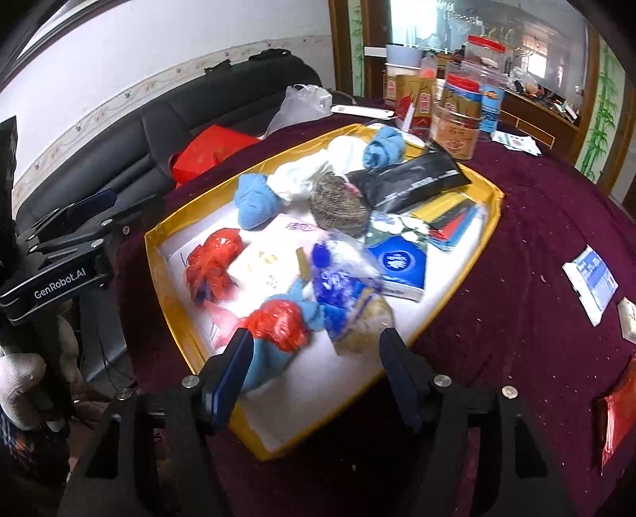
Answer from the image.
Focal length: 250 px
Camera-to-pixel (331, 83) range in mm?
1365 mm.
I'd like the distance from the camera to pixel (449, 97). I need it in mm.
253 mm.
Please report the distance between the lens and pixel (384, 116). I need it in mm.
390 mm.
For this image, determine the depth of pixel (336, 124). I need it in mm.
397 mm.
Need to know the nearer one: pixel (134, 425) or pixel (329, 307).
Pixel (134, 425).
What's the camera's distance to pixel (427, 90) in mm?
311 mm.
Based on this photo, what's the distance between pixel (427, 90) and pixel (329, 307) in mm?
411 mm.
